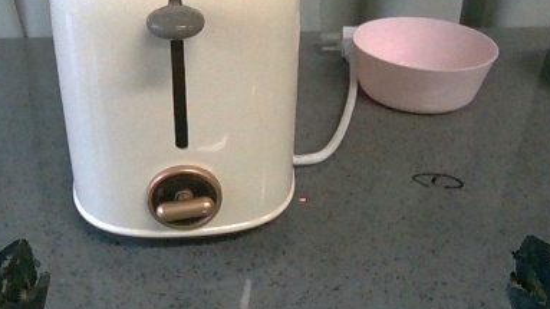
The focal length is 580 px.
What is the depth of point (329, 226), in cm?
34.1
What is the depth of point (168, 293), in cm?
29.5
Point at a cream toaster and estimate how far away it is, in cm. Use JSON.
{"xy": [175, 30], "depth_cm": 22.9}
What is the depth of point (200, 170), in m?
0.29
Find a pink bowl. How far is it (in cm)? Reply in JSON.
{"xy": [437, 78], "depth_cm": 43.1}
